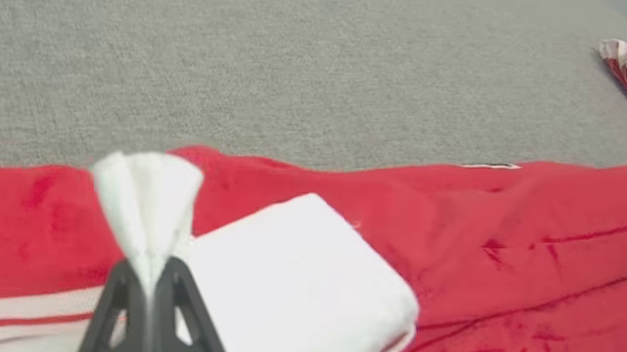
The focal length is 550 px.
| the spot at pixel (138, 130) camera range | 215mm |
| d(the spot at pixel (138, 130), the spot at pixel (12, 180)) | 72mm |
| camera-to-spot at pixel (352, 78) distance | 308mm |
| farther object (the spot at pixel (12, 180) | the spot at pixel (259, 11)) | the spot at pixel (259, 11) |
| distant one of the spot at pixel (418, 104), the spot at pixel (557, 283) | the spot at pixel (418, 104) |
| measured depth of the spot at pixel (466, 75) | 367mm |
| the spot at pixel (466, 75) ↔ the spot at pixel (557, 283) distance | 160mm |
